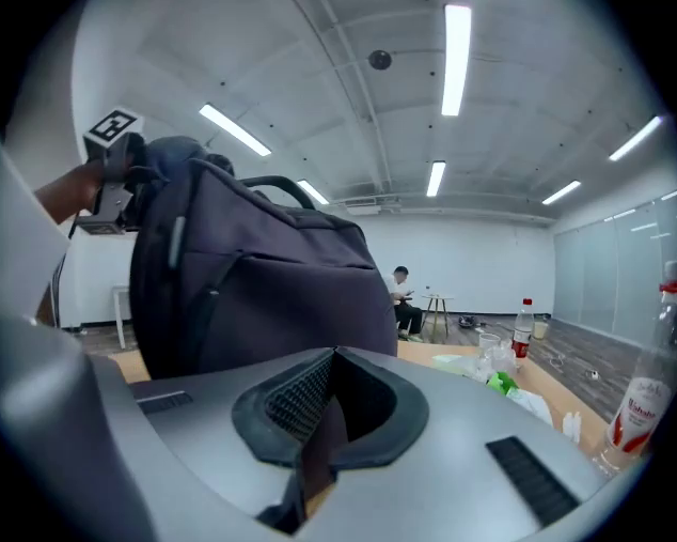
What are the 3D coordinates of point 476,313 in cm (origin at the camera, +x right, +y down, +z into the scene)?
(358.1, 111.7, 340.3)

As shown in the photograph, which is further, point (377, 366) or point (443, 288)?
point (443, 288)

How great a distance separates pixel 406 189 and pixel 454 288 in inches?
112.44

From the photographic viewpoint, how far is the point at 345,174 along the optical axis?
143.46 inches

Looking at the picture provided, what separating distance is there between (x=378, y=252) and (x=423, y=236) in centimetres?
130.0

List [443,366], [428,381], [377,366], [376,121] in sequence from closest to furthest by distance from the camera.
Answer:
[428,381]
[377,366]
[443,366]
[376,121]

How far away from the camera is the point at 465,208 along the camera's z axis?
3349 mm

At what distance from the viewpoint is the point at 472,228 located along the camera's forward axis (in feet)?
11.438

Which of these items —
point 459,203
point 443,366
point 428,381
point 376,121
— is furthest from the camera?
point 459,203

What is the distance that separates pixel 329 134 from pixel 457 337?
14.210ft

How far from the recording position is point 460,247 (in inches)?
142.21

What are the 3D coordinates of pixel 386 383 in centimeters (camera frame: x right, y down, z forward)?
(2.2, 5.2, 6.6)

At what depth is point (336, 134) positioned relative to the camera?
2.404 metres

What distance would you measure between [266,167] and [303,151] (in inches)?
39.77

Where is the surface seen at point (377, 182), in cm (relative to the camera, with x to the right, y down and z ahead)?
(97.5, -219.9, 366.6)

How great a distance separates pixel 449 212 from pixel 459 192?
0.562 m

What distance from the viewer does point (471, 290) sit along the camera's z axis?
3.482 metres

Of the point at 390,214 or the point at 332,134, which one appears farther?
the point at 390,214

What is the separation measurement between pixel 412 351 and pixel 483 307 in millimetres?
4494

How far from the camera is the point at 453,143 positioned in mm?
2318

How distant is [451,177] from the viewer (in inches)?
133.70

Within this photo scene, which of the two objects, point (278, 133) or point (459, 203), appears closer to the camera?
point (278, 133)

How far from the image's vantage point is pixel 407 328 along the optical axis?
2.353m
